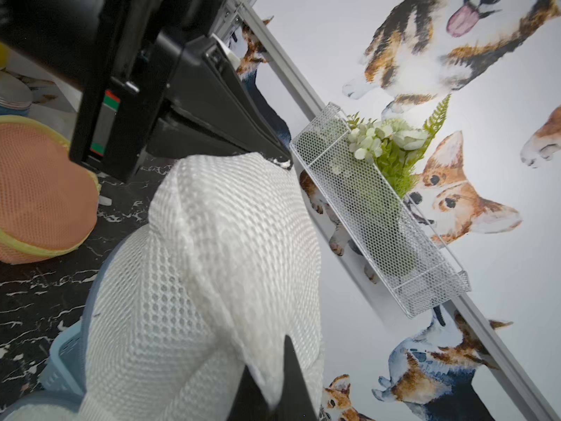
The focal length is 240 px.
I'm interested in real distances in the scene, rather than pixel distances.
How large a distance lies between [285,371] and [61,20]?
0.150 meters

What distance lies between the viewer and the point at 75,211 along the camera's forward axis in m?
0.347

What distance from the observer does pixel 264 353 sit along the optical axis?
70mm

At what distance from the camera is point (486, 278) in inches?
19.69

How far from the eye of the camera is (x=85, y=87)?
0.104 m

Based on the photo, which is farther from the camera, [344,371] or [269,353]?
[344,371]

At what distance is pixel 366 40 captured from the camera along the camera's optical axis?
543mm

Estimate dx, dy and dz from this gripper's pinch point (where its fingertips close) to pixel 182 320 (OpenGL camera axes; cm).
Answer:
(-3.4, 1.4, 0.8)

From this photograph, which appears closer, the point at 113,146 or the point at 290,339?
the point at 290,339

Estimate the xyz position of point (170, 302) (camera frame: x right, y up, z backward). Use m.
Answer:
(-0.042, -0.032, -0.087)

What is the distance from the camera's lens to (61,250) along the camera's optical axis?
321mm

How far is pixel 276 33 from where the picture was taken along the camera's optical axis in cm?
61.5

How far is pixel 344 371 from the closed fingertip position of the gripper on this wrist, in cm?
65.8

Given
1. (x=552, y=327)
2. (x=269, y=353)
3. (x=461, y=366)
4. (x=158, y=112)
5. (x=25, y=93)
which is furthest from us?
(x=461, y=366)

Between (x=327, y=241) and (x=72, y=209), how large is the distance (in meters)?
0.519

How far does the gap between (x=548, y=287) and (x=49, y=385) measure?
0.807 m

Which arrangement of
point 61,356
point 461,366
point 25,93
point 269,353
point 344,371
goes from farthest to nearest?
point 344,371
point 461,366
point 25,93
point 61,356
point 269,353

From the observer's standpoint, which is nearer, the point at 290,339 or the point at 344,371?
the point at 290,339

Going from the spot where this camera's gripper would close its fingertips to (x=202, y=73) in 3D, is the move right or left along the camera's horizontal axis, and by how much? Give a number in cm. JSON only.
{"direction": "left", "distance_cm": 3.3}

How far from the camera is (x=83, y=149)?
118mm

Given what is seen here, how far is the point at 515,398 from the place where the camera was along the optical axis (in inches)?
19.20

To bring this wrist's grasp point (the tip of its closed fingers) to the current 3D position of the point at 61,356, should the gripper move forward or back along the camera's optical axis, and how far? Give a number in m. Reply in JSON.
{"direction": "forward", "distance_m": 0.156}

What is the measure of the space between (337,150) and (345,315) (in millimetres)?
400

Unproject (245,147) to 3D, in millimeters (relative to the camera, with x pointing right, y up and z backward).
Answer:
(-20, 33, -133)

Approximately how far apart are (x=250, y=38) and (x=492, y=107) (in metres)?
0.574

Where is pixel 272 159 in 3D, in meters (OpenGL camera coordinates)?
(-0.005, 0.028, -0.142)

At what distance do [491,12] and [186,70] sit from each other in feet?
2.115
